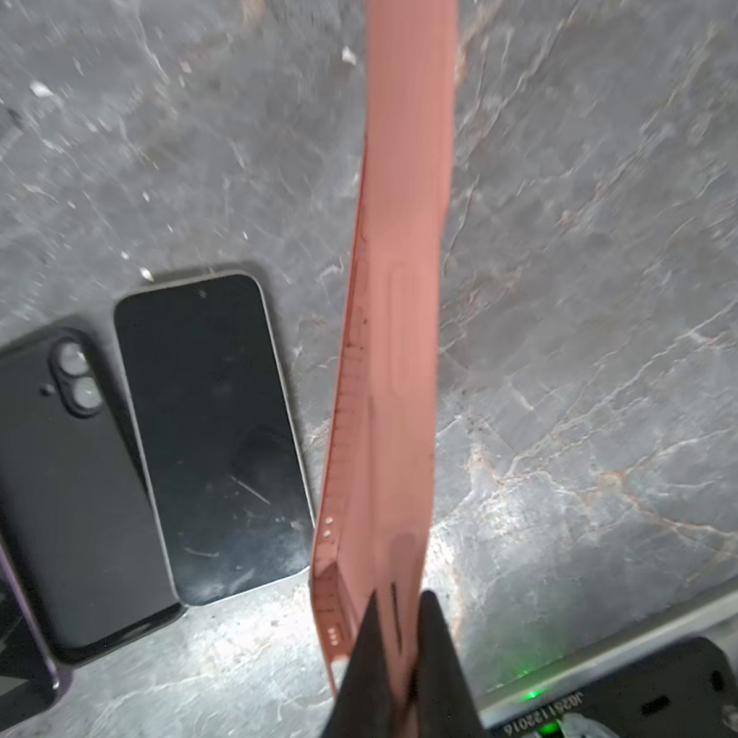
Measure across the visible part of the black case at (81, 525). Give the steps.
Real size ≈ 15.4 cm
Endpoints: (12, 344), (126, 641)
Apparent size = √((126 − 12)² + (641 − 344)²) = 318 px
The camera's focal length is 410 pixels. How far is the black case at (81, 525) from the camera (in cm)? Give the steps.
Distance from the camera = focal length × real size ÷ apparent size = 410 × 15.4 ÷ 318 = 19.9 cm
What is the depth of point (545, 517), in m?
0.22
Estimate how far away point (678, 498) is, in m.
0.23
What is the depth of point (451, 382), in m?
0.22
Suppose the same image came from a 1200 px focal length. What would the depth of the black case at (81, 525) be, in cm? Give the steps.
Distance from the camera = focal length × real size ÷ apparent size = 1200 × 15.4 ÷ 318 = 58.1 cm
